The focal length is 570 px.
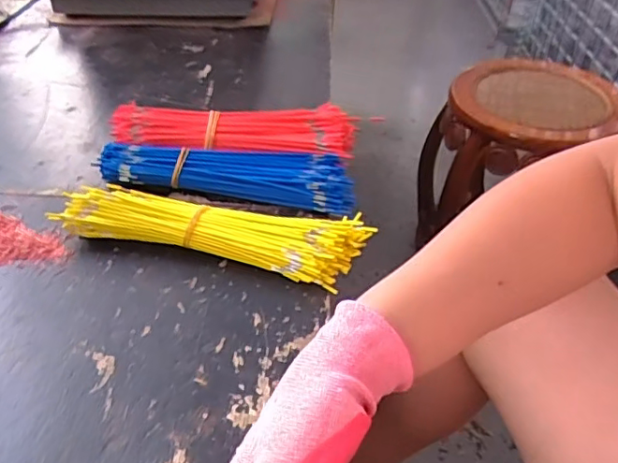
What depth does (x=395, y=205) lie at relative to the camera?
146.8 centimetres

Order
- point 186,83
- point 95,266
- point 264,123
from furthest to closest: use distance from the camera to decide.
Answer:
point 186,83 > point 264,123 > point 95,266

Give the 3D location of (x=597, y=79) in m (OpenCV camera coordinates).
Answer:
(0.545, -0.287, 1.177)

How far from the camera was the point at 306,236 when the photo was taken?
1.582 feet

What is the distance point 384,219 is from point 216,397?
1.083m

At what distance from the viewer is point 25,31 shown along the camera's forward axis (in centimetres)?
86.5

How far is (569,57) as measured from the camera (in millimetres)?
1356

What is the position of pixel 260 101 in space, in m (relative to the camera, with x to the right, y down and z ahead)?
(-0.063, -0.162, 0.729)

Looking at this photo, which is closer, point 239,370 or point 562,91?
point 239,370

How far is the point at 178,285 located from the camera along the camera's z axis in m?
0.464

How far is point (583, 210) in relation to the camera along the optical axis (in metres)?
0.322

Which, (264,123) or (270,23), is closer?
(264,123)

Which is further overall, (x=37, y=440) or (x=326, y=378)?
(x=37, y=440)

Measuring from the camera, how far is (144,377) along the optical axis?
15.44 inches

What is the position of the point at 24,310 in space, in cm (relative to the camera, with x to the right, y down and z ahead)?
(-23.1, 6.4, 43.9)

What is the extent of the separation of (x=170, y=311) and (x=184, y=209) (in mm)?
101

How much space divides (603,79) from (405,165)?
506mm

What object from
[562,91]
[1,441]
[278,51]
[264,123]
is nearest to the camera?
[1,441]

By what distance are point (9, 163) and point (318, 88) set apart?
390 millimetres

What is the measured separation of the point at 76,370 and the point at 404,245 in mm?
1058

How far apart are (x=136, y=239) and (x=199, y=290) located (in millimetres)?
84

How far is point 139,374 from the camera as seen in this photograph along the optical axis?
0.394 metres

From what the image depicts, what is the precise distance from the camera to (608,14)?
1.205 metres
